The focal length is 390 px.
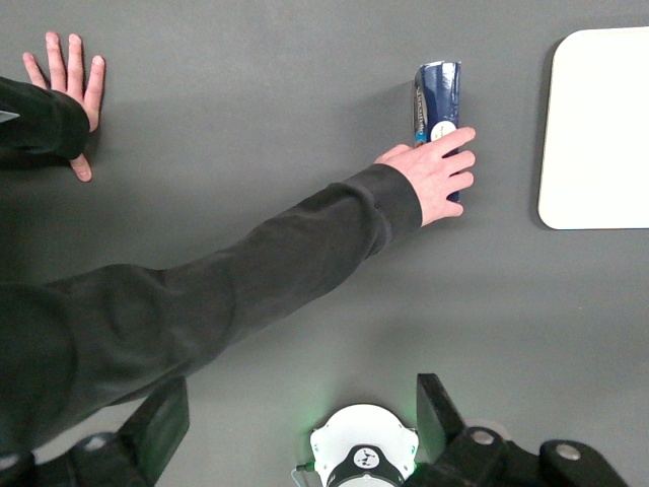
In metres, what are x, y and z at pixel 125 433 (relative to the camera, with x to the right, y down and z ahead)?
(-0.061, 0.055, 0.117)

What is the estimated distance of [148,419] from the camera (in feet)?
0.395

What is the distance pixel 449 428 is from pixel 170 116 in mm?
187

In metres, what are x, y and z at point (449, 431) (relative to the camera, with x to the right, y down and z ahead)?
(0.034, 0.051, 0.109)

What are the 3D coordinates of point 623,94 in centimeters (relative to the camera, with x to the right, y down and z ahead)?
(15.0, -7.8, 19.9)

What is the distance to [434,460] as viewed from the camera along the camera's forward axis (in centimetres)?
10.1

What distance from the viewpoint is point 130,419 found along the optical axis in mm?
119

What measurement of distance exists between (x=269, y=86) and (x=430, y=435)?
0.169m

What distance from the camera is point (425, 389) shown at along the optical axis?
0.133 m

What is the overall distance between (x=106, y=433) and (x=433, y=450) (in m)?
0.097

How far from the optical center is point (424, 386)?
136 mm

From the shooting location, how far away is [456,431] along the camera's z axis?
0.353 feet

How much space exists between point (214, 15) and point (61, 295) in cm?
14.6

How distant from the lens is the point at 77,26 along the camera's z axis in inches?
7.33

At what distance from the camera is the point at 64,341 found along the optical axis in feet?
0.353

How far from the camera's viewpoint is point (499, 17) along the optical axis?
0.631 ft
